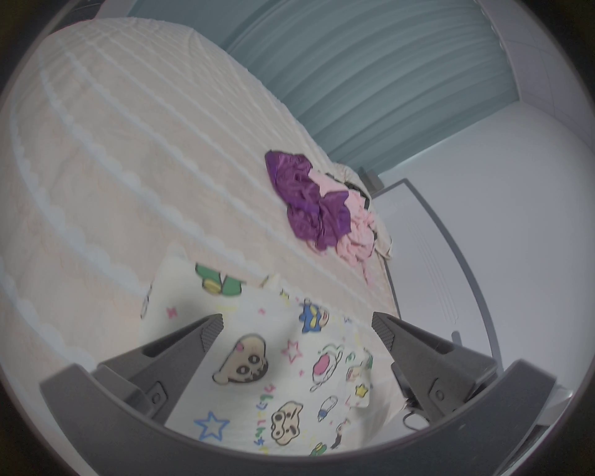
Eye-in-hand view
quick q: pixel 287,100 farther from cam than pixel 390,265?
(A) Yes (B) No
A
Based on this photo, what's the distance between pixel 202,137 and pixel 390,265?
(A) 663mm (B) 1048mm
B
Is the camera closer to pixel 367,315 than to pixel 389,103?
(A) Yes (B) No
A
If I drew a straight line from pixel 389,103 to pixel 264,210, how long would it be?
(A) 4921mm (B) 1507mm (C) 2236mm (D) 3317mm
B
which of pixel 202,137 and pixel 320,178 does the camera see from farther away
(A) pixel 202,137 (B) pixel 320,178
B
Range to pixel 264,210?
(A) 265mm (B) 498mm
A
Distance of pixel 367,315 relative to pixel 287,100?
(A) 725mm (B) 1482mm (C) 1036mm
B
